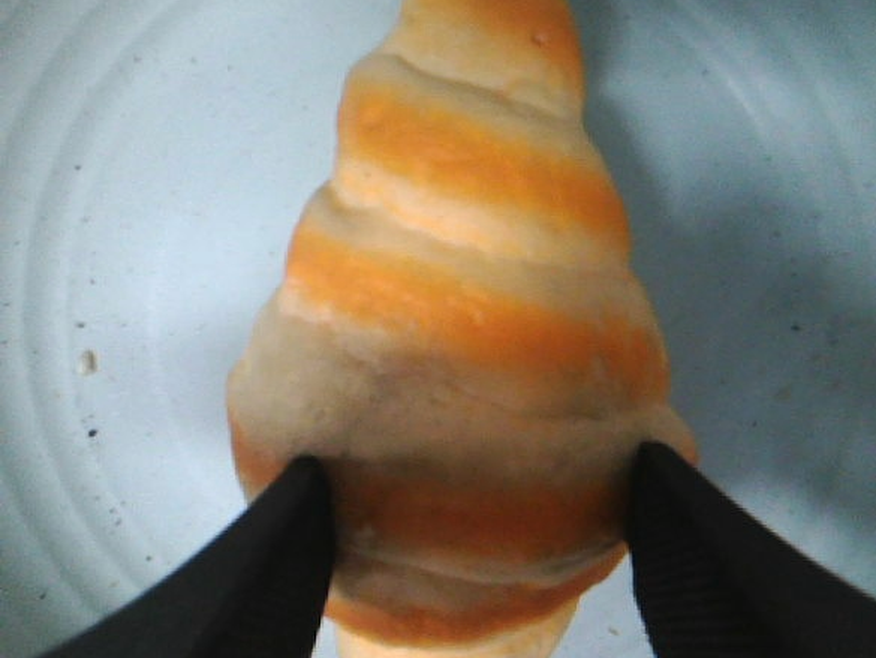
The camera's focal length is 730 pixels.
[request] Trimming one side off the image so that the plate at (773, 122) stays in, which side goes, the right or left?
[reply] left
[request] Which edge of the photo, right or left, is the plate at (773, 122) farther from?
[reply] left
